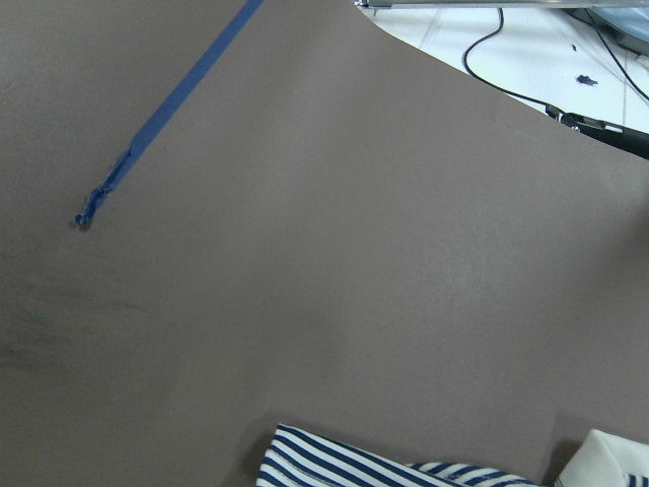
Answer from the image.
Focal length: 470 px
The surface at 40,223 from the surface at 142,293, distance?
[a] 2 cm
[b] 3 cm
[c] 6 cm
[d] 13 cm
c
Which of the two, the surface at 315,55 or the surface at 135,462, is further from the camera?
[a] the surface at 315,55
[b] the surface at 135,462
a
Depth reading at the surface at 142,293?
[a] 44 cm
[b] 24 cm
b
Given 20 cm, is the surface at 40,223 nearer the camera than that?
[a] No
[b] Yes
a
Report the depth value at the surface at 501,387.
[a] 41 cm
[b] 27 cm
b
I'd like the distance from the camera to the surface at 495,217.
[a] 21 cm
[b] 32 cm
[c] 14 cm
b
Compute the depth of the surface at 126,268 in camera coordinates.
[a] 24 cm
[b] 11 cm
a
